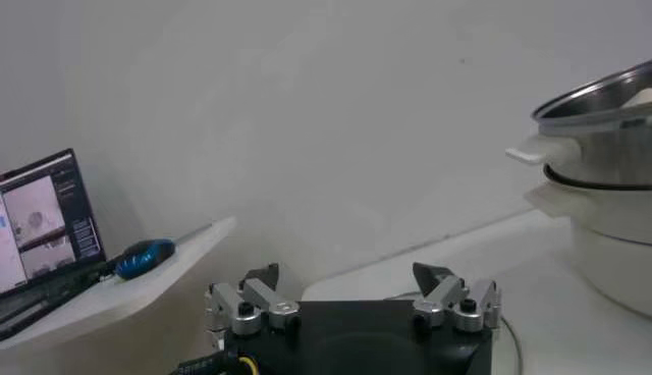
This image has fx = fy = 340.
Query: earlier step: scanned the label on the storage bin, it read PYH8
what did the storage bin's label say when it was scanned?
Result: the label on the storage bin read PYH8.
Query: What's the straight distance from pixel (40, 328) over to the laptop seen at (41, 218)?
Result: About 0.410 meters apart.
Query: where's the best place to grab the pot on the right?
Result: by its white side handles
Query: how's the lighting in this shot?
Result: it's rather dim and greyish, but you can still make things out.
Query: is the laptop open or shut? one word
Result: open
